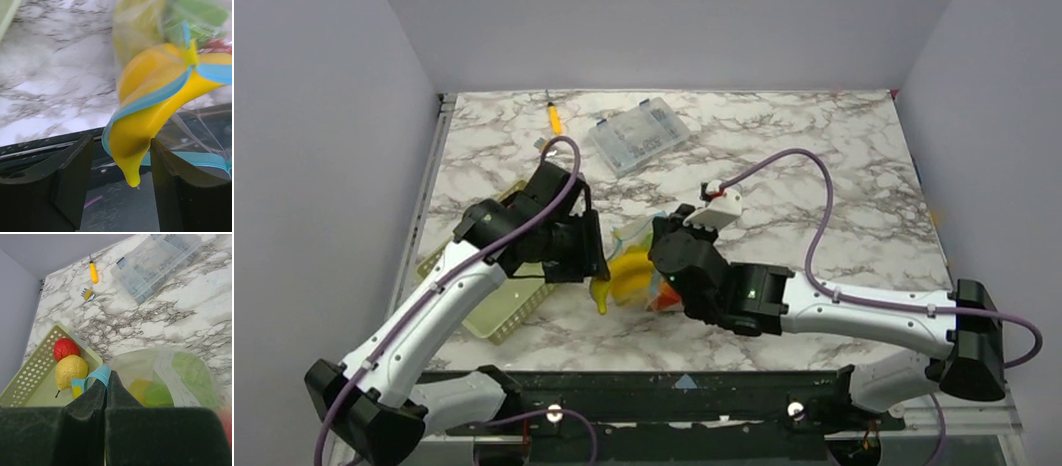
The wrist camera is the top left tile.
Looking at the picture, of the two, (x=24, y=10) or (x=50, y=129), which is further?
(x=50, y=129)

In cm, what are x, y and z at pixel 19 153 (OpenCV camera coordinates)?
(-16.8, 6.6, 33.9)

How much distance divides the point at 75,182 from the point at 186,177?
2.27 inches

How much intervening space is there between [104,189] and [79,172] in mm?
359

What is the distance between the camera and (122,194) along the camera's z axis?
1.535 ft

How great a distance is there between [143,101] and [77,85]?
0.655ft

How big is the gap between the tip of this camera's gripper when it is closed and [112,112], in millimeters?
205

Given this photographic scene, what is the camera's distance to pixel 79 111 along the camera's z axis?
0.331 meters

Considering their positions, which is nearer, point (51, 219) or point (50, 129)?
point (51, 219)

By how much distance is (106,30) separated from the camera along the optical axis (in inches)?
11.14

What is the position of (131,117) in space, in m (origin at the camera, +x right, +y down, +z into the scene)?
(0.012, 0.001, 0.143)

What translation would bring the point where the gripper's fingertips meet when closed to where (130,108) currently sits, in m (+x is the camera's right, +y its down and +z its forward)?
(0.007, -0.026, -0.014)

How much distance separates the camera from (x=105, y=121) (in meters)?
0.357

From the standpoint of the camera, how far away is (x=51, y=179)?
0.074m

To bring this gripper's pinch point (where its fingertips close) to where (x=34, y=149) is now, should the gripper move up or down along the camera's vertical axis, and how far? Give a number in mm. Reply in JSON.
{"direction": "down", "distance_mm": 39}

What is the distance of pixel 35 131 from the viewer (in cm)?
32.5

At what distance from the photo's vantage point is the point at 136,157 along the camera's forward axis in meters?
0.160

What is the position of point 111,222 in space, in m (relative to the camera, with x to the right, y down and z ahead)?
(-0.011, 0.292, 0.513)

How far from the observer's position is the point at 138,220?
546 millimetres

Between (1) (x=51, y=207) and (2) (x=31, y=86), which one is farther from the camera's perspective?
(2) (x=31, y=86)

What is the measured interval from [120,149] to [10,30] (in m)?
0.216

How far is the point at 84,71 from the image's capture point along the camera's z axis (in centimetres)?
30.2

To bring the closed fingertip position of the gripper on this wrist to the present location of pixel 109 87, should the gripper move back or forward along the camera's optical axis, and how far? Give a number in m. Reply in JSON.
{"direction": "forward", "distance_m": 0.178}

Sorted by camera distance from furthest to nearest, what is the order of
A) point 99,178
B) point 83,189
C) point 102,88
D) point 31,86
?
1. point 99,178
2. point 102,88
3. point 31,86
4. point 83,189

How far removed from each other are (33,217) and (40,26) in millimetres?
257

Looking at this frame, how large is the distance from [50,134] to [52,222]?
0.275 meters

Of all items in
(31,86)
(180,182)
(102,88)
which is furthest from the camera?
(102,88)
